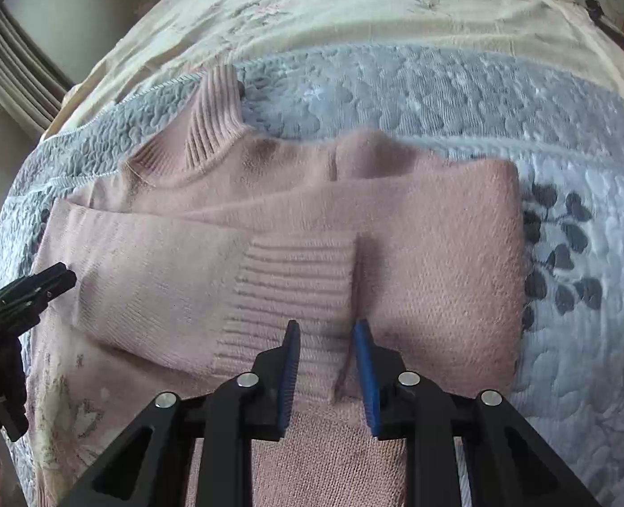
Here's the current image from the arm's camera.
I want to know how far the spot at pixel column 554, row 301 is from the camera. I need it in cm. It's 10.6 centimeters away.
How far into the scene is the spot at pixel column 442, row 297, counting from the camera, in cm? Depth: 11.5 centimeters.
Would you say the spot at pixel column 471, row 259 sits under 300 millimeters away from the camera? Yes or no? yes
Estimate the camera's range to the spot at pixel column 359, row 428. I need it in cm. Maybe 11.3 centimeters.
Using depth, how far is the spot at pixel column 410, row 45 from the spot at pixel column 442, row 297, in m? 0.277 meters or so.
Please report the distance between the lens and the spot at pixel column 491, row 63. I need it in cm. Depth: 18.2 centimeters.
